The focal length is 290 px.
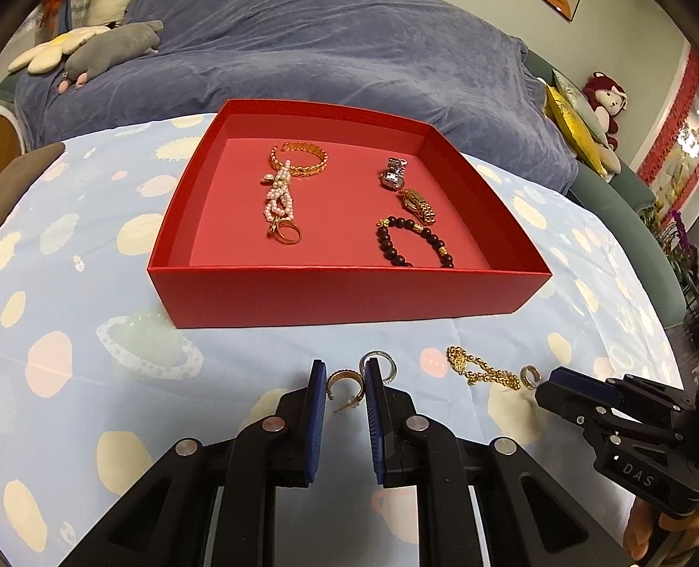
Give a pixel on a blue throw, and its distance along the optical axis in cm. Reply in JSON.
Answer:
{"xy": [323, 58], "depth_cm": 70.5}

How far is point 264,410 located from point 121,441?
3.08 inches

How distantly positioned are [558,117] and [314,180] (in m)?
1.48

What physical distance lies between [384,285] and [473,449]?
8.7 cm

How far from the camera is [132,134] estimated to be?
9.92 inches

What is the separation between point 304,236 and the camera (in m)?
0.20

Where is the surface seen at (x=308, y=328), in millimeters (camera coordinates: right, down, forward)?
(-22, 25, 155)

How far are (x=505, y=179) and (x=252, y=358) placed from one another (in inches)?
17.90

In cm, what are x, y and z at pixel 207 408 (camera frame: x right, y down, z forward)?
(-6.7, 5.8, 11.4)

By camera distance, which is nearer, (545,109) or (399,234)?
(399,234)

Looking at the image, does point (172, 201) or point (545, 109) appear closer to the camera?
point (172, 201)

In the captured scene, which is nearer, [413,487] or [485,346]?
[413,487]

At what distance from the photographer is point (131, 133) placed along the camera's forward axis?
0.25 metres

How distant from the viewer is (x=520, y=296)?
0.18 m

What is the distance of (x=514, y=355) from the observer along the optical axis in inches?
6.96

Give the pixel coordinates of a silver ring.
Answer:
[380,364]

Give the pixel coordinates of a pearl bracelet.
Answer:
[279, 196]

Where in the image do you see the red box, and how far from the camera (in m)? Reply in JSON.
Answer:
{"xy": [346, 303], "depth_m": 0.145}

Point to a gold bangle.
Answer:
(300,157)

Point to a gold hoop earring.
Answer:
(345,387)

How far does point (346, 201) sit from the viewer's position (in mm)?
237

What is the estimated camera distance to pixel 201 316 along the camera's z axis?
0.13m

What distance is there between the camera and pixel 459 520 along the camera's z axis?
0.04 meters
